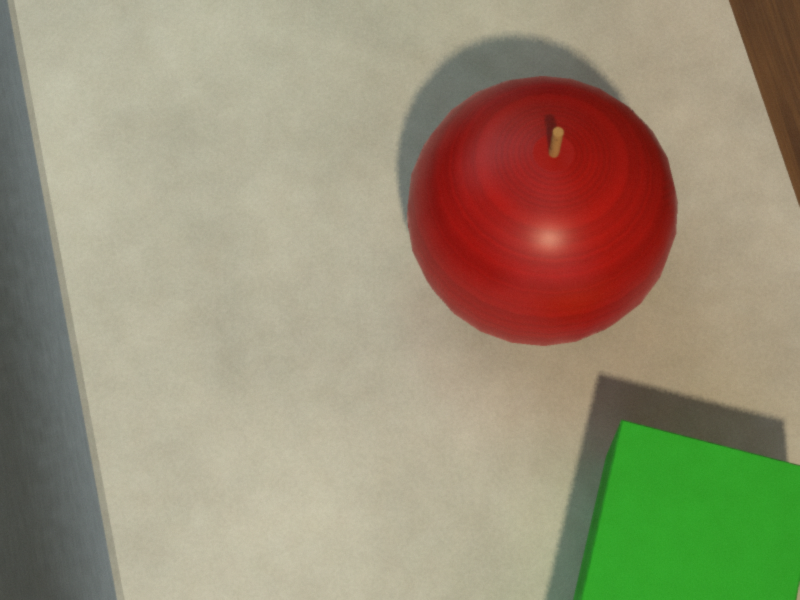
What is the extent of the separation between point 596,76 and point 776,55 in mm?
50

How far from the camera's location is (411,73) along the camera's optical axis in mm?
478

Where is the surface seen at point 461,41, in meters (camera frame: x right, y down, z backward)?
(0.017, -0.073, -0.482)

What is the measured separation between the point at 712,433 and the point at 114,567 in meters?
0.155

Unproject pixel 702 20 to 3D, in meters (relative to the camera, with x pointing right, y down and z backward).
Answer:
(0.086, -0.080, -0.487)

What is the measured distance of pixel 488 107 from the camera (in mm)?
410

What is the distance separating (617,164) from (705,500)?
8.2 centimetres

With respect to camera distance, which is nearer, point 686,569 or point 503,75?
point 686,569

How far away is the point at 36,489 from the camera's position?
1.374m

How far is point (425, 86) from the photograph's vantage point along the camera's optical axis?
1.564ft

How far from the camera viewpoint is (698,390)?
1.452 ft

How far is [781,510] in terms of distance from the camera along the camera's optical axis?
40.0 cm

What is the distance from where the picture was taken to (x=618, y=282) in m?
0.405

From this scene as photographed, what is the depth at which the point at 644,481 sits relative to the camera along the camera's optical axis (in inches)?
15.82

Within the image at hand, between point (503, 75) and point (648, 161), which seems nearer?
point (648, 161)

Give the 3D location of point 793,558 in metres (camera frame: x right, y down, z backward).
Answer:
(0.091, 0.060, -0.395)

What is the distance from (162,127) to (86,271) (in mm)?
47

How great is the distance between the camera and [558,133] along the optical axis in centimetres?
38.9

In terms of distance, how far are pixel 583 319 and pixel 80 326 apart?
0.133 m

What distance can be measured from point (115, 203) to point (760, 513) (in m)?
0.189

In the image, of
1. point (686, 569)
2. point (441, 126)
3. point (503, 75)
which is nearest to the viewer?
point (686, 569)

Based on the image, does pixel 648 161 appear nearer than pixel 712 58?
Yes

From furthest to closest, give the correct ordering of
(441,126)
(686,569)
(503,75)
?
(503,75) → (441,126) → (686,569)
